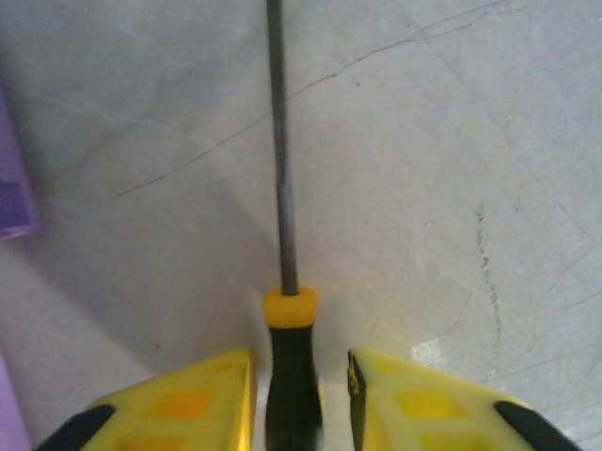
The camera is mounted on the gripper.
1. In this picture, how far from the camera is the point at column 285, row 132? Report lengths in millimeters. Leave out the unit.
87
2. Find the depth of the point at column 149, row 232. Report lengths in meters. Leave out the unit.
0.090
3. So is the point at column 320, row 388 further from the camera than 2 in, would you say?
Yes
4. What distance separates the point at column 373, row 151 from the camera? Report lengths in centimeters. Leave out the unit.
8.8
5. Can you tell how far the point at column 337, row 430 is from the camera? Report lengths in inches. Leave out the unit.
4.0
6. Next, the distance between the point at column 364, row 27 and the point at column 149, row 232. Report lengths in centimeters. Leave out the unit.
7.0
